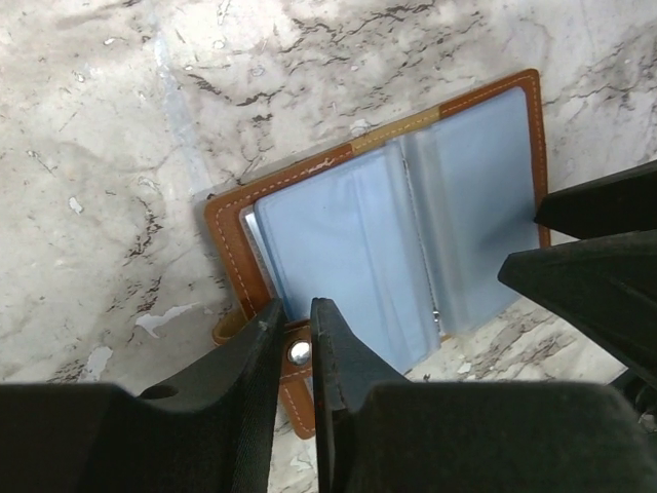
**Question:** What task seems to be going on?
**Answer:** The gripper seems to be handling the snap strap of an open card holder.

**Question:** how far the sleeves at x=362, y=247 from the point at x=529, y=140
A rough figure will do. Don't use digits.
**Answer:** Ninety-five millimetres

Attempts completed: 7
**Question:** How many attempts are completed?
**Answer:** 7 attempts

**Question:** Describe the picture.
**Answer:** Black gripper fingers reach over an open brown card holder with clear plastic sleeves, lying on a worn marble-patterned surface.

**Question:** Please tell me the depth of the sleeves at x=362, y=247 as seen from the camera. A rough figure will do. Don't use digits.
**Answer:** One hundred sixty-six millimetres

